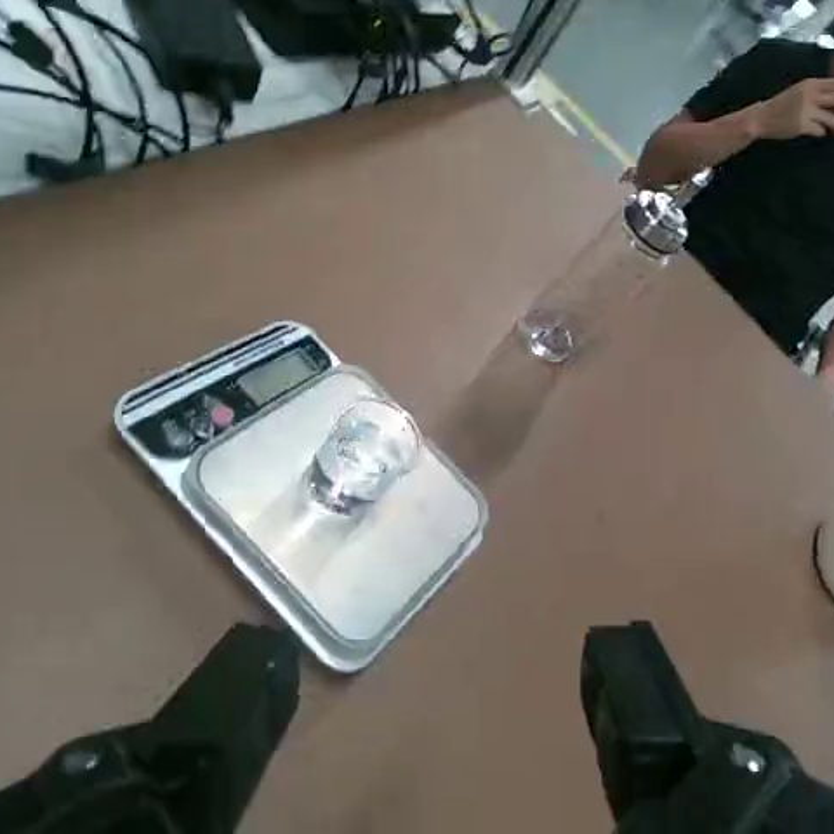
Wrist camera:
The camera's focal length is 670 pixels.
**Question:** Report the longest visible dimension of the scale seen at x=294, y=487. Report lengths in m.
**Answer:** 0.204

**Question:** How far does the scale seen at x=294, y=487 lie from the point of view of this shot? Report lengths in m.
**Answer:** 0.391

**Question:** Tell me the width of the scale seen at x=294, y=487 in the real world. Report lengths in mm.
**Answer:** 125

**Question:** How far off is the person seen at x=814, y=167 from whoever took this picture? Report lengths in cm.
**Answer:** 120.1

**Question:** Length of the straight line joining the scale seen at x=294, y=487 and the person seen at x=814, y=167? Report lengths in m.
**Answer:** 1.181

